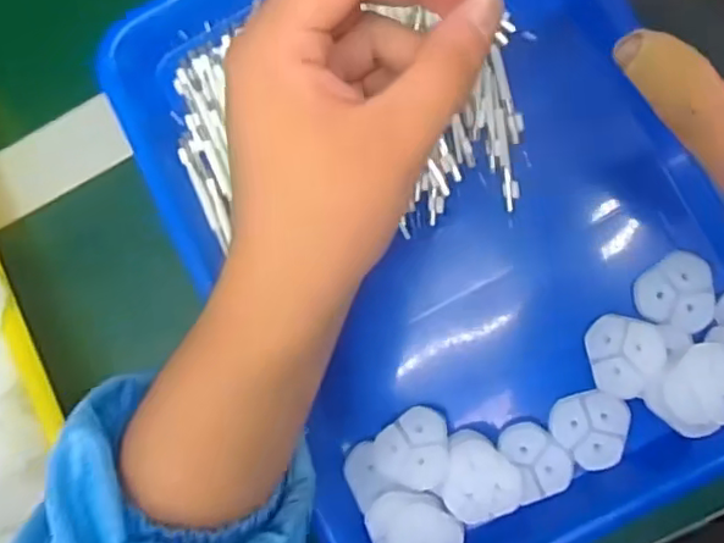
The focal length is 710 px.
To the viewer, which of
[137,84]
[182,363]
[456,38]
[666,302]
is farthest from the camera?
[137,84]

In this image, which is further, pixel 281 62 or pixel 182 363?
pixel 182 363

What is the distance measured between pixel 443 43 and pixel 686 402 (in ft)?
0.662

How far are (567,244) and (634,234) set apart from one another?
1.32 inches

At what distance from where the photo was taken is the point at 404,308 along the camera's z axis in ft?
1.190

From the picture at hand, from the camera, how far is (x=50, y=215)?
0.425 metres

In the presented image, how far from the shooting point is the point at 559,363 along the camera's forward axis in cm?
34.6

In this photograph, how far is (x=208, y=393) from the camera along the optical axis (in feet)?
0.842

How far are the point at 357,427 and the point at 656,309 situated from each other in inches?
6.24

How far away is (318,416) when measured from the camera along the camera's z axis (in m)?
0.367

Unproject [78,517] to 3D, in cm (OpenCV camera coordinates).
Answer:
(-9.3, 8.0, 26.1)

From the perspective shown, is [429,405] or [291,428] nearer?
[291,428]

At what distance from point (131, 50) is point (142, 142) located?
0.158ft

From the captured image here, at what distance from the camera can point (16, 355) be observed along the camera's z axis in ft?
1.278

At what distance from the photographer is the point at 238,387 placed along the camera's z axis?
10.06 inches

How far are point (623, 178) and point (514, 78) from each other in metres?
0.074

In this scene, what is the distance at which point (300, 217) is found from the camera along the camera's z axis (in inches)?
8.91

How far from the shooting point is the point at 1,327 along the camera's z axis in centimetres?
38.6

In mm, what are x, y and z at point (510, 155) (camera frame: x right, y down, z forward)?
(76, -59, 346)

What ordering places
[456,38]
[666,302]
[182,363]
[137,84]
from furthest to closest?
1. [137,84]
2. [666,302]
3. [182,363]
4. [456,38]

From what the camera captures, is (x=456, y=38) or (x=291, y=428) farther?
(x=291, y=428)

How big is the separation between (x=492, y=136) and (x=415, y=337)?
0.357 feet

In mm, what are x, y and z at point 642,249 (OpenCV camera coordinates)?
(140, -11, 339)
